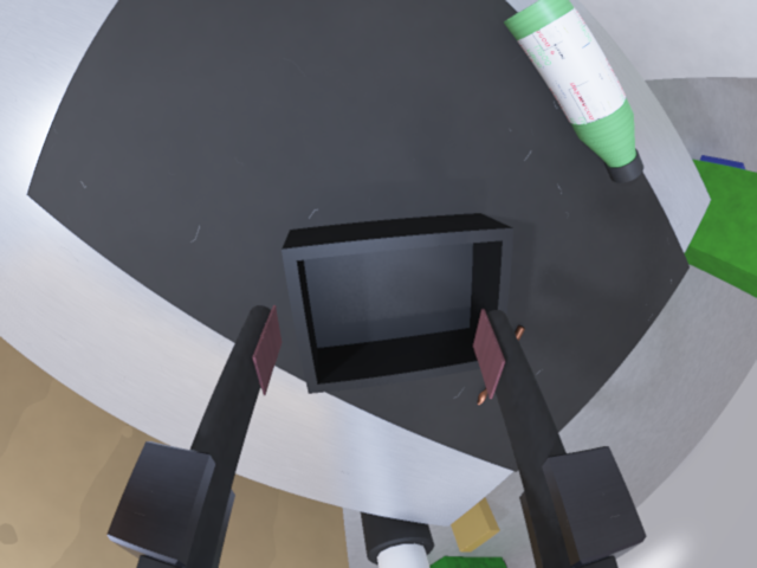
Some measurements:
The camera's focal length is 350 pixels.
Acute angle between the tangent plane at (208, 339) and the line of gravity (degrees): 90
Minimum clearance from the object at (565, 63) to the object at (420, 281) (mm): 91
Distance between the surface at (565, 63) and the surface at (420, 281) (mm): 175
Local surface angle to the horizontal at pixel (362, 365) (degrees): 90
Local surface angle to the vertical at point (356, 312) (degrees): 90
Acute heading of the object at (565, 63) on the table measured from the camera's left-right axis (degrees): 49
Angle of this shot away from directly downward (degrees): 23
